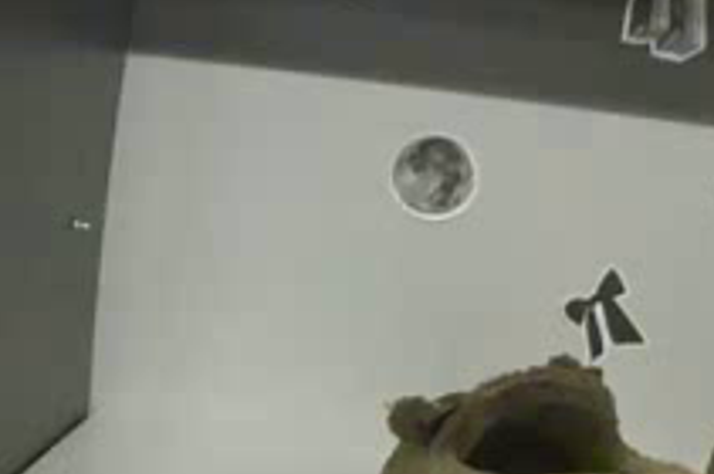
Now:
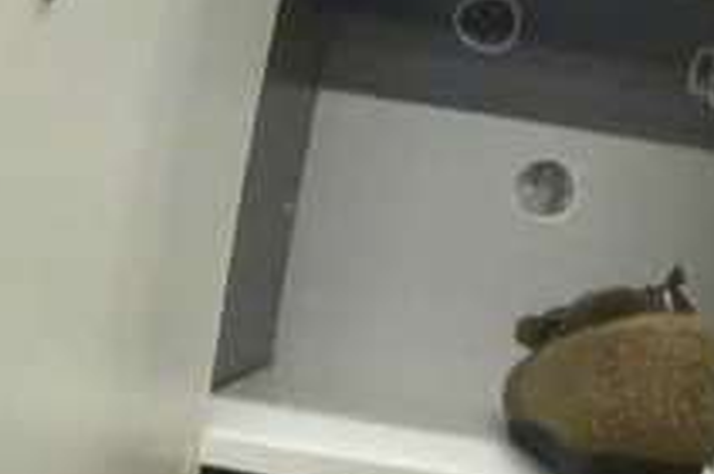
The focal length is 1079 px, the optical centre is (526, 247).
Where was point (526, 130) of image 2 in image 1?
[405, 97]
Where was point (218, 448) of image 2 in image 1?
out of view
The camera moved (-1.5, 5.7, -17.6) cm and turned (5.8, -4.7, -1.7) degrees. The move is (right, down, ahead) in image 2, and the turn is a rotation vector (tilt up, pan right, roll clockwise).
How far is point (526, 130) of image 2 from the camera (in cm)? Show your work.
Same point in image 1: (405, 97)
Lens distortion: too large to triangulate
Depth by eye: about 70.4 cm
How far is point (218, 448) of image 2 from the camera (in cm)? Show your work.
Same point in image 1: out of view, so can't triangulate
Depth by eye: about 43.2 cm
